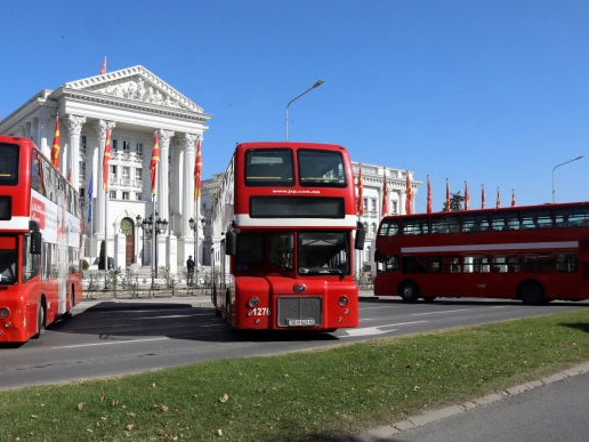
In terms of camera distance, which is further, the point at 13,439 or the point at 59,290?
the point at 59,290

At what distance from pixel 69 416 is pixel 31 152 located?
728 centimetres

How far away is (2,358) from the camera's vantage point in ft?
35.4

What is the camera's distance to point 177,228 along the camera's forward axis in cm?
7465

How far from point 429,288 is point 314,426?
22.8m

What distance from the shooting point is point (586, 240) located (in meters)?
24.1

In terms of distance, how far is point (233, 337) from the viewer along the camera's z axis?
554 inches

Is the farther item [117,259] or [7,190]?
[117,259]

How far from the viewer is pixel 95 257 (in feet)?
207

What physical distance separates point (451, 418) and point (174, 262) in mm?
61191

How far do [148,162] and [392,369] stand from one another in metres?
69.1

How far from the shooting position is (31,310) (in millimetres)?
12134

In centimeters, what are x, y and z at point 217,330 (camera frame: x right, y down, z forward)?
(-186, 264, 1552)

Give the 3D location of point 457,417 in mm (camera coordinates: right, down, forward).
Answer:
(1638, 1983, 6658)

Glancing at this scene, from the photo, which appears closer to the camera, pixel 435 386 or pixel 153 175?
pixel 435 386

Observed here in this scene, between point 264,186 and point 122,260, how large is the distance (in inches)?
2135

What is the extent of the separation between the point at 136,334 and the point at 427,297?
55.5ft

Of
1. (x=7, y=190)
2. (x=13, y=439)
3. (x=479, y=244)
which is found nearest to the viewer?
(x=13, y=439)

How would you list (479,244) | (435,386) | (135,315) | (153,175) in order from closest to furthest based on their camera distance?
(435,386) → (135,315) → (479,244) → (153,175)

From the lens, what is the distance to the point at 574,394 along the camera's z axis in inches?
315

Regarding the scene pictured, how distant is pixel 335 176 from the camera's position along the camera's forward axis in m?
13.4

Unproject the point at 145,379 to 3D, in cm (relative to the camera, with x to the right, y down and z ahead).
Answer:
(-177, 188, 761)

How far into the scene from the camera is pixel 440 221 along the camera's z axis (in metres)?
27.5
